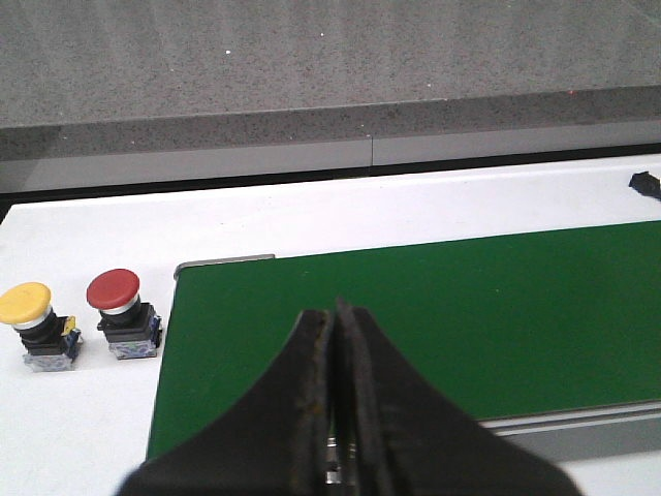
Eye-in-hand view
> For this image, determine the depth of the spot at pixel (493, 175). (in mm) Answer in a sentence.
Seen from the camera, the spot at pixel (493, 175) lies at a depth of 585 mm.
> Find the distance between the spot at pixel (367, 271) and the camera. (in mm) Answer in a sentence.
The spot at pixel (367, 271) is at a depth of 390 mm.
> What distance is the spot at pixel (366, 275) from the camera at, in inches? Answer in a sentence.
Relative to the camera, the spot at pixel (366, 275) sits at a depth of 15 in.
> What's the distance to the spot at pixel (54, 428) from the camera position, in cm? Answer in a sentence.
The spot at pixel (54, 428) appears at a camera distance of 38 cm.
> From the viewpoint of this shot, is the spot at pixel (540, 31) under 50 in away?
yes
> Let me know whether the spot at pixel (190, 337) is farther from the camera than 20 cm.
yes
